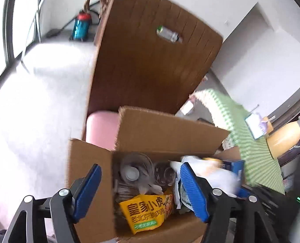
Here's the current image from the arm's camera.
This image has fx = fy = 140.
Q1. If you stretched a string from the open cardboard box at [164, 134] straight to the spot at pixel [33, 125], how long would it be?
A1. 1.01 meters

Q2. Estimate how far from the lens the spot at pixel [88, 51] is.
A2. 1.50 meters

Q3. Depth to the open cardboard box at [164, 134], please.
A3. 0.25 meters

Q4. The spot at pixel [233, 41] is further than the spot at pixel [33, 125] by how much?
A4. 2.06 meters

